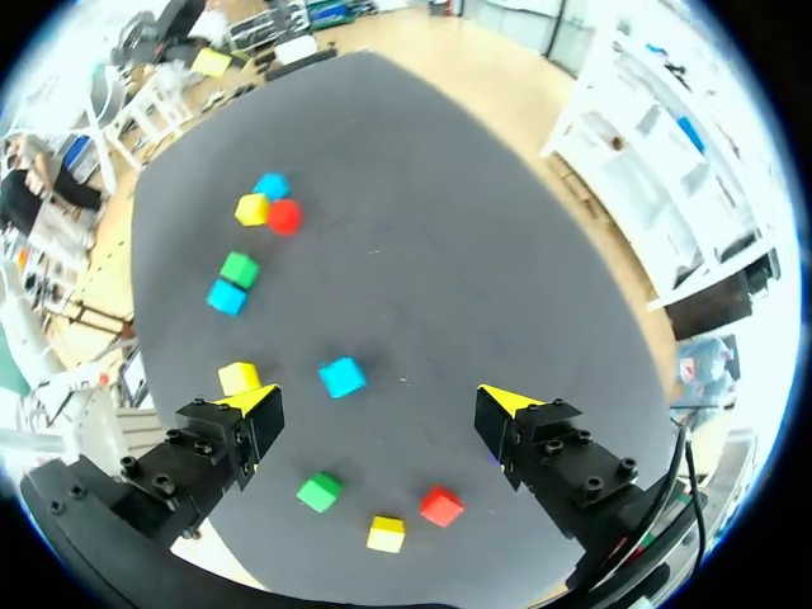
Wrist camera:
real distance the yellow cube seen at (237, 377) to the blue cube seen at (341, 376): 5 inches
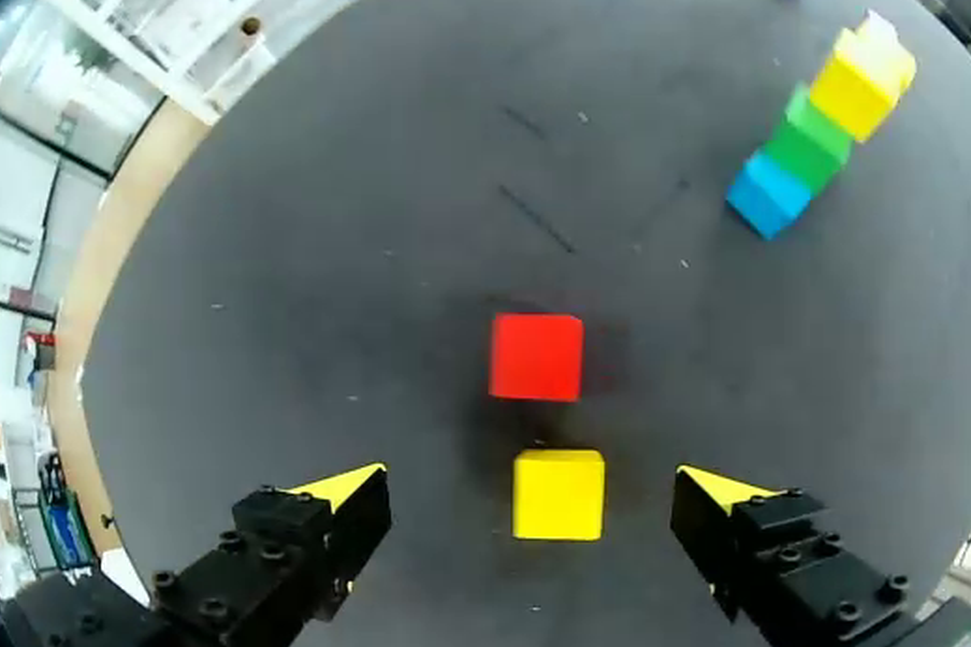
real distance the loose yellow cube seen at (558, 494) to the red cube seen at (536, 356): 2 inches
